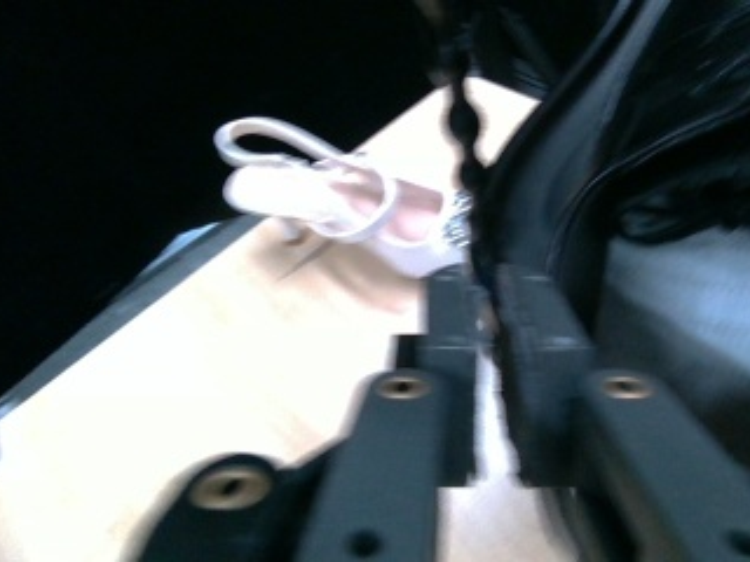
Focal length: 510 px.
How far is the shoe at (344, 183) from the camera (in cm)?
38.7
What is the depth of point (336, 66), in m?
1.058
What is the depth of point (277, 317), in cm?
38.6
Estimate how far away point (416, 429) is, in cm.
6.4
